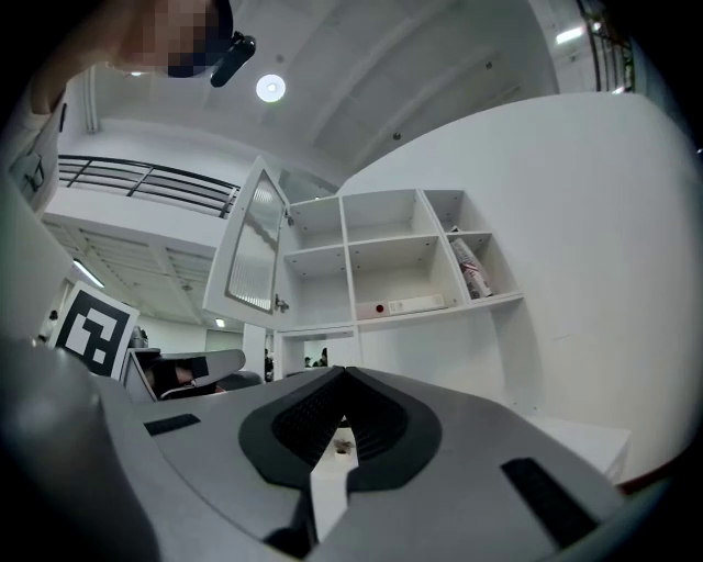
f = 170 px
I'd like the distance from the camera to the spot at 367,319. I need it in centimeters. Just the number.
53.3
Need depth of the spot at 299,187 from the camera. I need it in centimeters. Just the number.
362.5
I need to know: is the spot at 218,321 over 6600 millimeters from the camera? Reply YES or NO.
NO
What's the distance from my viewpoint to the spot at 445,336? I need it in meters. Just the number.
0.886
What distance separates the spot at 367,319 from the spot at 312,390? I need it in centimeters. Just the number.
46.5
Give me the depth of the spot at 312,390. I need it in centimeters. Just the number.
7.8
